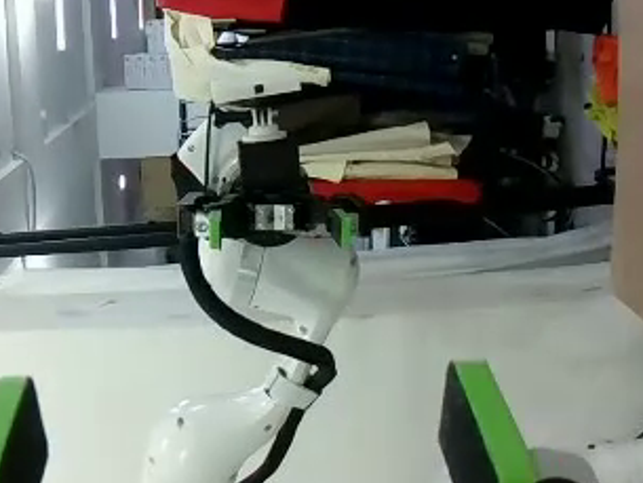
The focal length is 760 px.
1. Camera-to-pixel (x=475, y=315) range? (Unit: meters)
1.98
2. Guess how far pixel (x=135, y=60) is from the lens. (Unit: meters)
5.39
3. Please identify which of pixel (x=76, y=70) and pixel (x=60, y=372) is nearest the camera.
pixel (x=60, y=372)
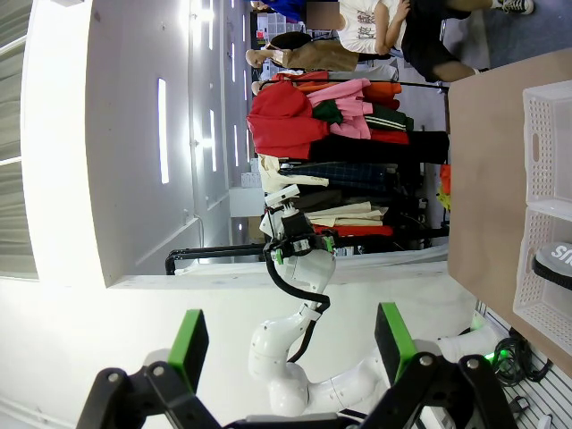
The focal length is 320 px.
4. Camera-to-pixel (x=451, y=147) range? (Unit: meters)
0.87
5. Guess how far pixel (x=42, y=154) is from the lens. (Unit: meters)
1.65
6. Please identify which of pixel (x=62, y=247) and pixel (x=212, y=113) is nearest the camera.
pixel (x=62, y=247)
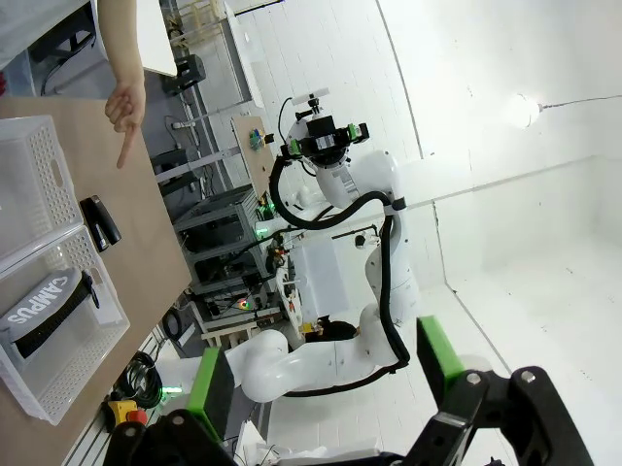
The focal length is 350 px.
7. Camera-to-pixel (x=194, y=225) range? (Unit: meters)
2.43
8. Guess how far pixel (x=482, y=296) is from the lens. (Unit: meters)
4.25
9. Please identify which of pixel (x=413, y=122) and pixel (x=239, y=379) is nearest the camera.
pixel (x=239, y=379)
